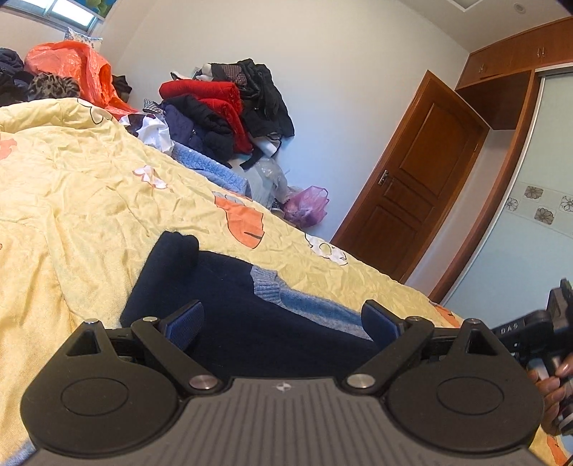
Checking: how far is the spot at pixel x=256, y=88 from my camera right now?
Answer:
1.52 m
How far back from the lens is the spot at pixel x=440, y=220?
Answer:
2.27 m
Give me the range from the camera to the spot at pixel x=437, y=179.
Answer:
2.16 m
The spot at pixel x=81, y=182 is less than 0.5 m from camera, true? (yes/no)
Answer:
Yes
